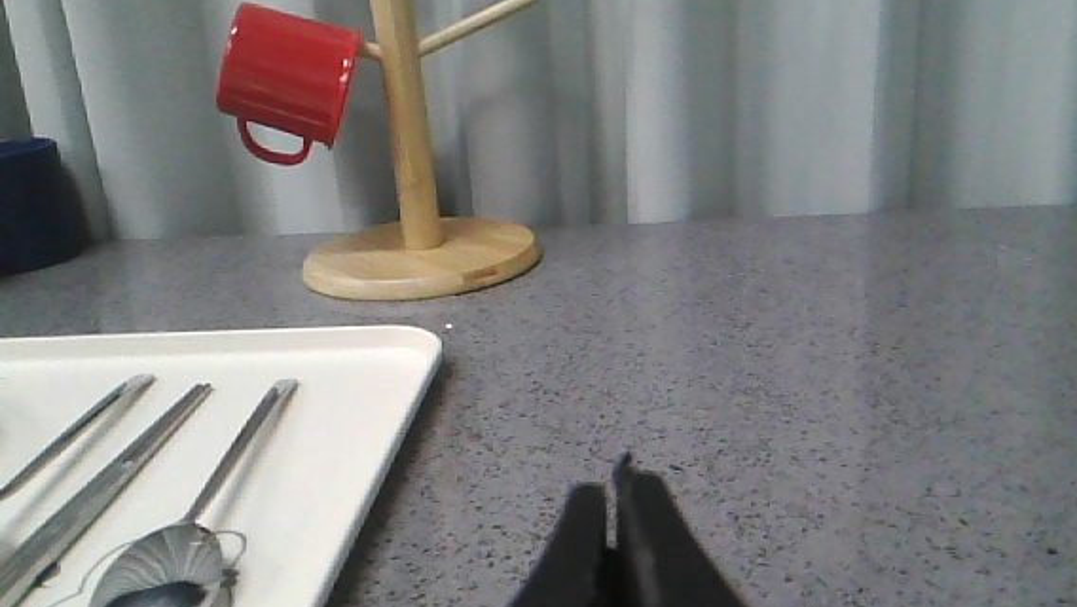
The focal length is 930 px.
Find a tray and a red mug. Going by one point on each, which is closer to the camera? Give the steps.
Tray: at (289, 515), depth ~ 33.1 cm
Red mug: at (289, 63), depth ~ 51.6 cm
Compare the depths: 33.1 < 51.6
Closer to the camera: tray
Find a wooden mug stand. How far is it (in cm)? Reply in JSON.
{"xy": [419, 257], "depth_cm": 58.2}
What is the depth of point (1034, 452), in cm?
34.9
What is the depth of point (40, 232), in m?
0.640
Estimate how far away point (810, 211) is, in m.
0.680
